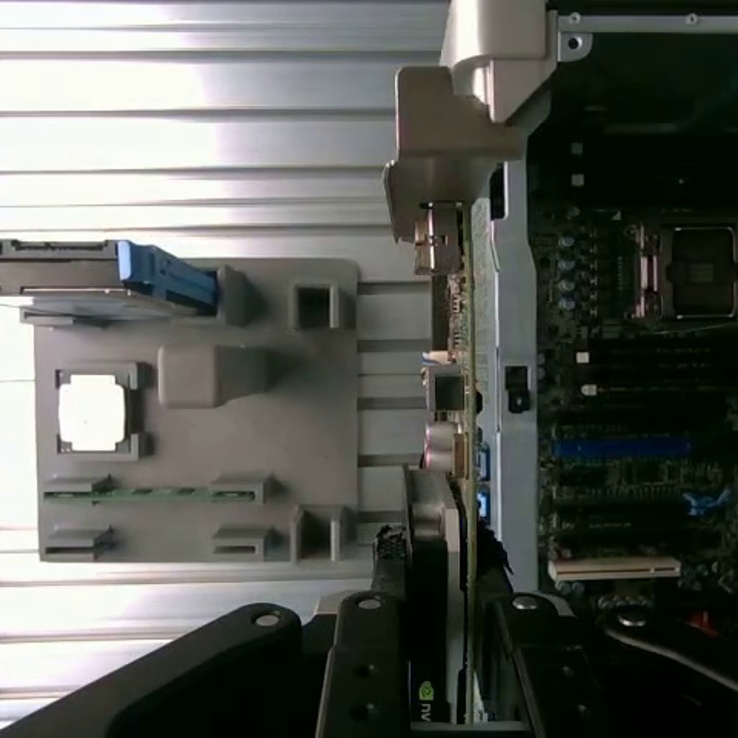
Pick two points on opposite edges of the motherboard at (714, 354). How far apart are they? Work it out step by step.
True size ≈ 30.6 cm
Edges: (714, 137), (714, 589)
Apparent size = 589 - 137 = 452 px
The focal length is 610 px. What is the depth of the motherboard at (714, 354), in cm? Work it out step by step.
Distance from the camera = focal length · true size / apparent size = 610 · 30.6 / 452 = 41.3 cm
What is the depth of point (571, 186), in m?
0.396
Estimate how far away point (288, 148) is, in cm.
41.5
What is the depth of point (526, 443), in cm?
25.4
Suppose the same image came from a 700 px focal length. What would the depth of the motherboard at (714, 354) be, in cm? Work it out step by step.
Distance from the camera = focal length · true size / apparent size = 700 · 30.6 / 452 = 47.4 cm
